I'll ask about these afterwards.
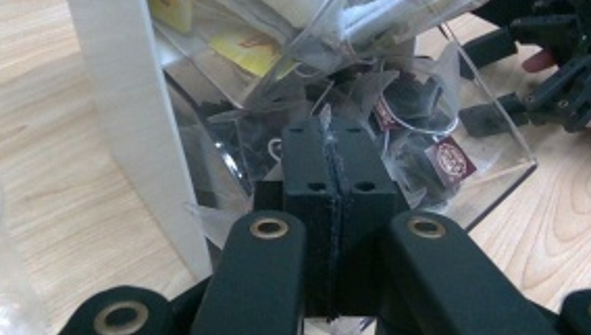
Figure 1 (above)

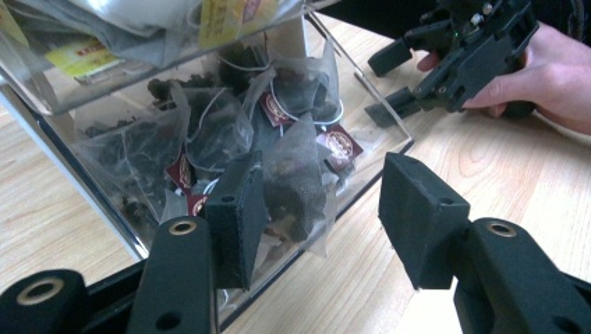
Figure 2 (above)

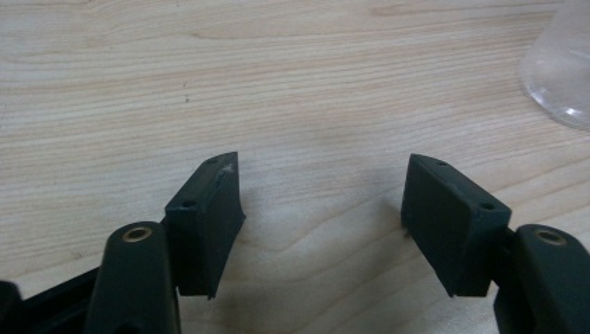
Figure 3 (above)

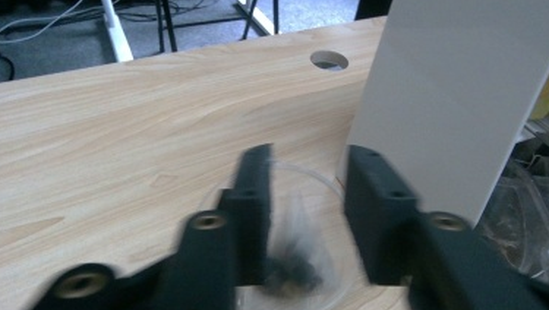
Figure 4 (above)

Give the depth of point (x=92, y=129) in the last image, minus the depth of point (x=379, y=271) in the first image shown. 20.2 centimetres
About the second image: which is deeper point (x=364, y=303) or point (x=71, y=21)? Point (x=364, y=303)
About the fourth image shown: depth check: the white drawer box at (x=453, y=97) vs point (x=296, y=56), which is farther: Point (x=296, y=56)
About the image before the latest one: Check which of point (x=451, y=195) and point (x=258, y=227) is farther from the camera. Point (x=258, y=227)
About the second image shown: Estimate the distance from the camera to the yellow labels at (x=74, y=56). 9.1 centimetres
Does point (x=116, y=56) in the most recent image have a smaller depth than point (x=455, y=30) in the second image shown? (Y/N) N
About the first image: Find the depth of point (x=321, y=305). 8.6 centimetres
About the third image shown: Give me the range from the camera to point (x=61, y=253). 9.9 centimetres
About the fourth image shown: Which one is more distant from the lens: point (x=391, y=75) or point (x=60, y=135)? Point (x=60, y=135)
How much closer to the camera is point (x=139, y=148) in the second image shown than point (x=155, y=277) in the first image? 10.2 centimetres
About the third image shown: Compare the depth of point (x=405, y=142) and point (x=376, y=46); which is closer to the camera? Point (x=405, y=142)
